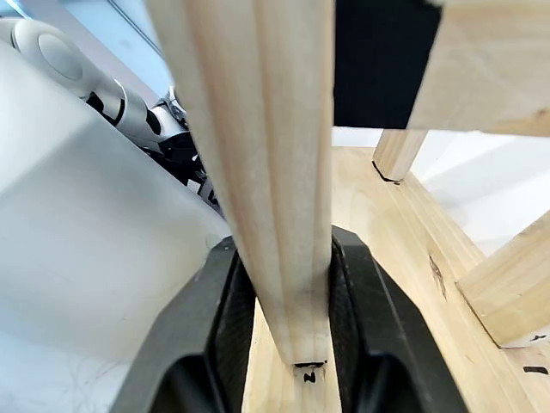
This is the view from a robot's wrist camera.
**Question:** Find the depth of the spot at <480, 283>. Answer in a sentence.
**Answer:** In camera coordinates, the spot at <480, 283> has a depth of 6.0 inches.

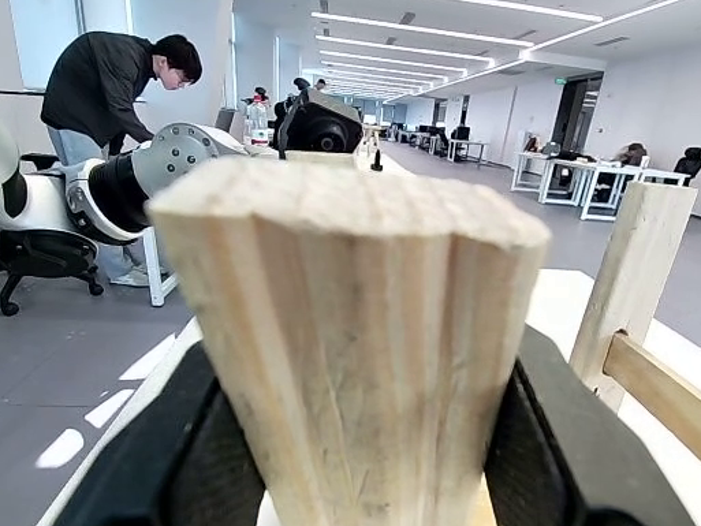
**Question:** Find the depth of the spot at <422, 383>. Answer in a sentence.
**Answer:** In camera coordinates, the spot at <422, 383> has a depth of 2.4 inches.

